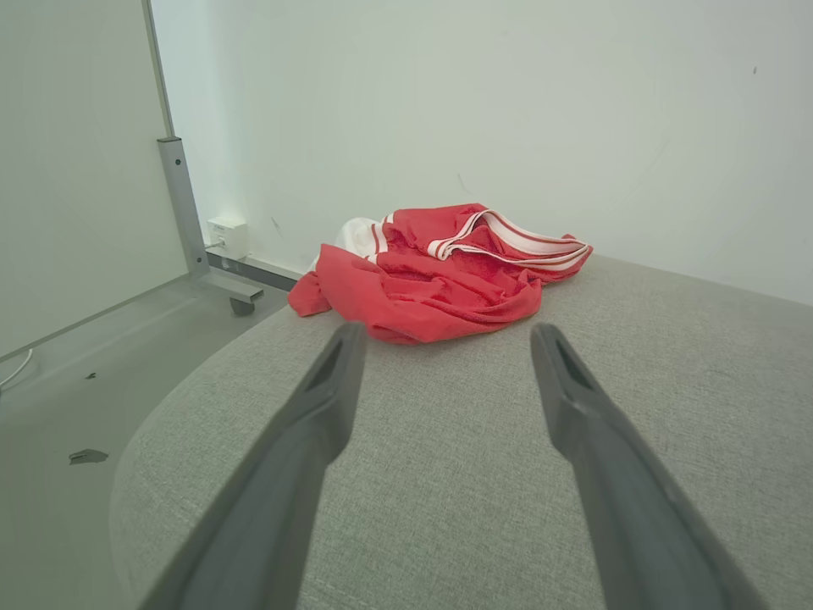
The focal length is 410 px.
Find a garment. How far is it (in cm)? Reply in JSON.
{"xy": [441, 280], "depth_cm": 35.6}
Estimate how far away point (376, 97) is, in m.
0.76
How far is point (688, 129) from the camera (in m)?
0.59
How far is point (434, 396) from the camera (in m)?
0.29
